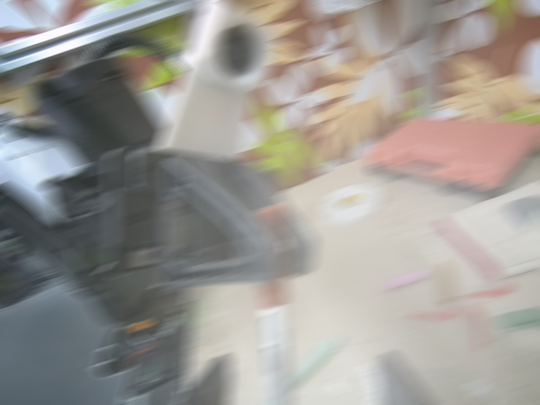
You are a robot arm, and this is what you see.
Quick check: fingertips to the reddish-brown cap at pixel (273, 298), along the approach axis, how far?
1.9cm
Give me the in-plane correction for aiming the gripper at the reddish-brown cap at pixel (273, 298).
left by 1.2cm; up by 1.6cm
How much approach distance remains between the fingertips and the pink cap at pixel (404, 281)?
22.1cm
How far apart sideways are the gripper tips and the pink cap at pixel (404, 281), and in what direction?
right by 14.2cm
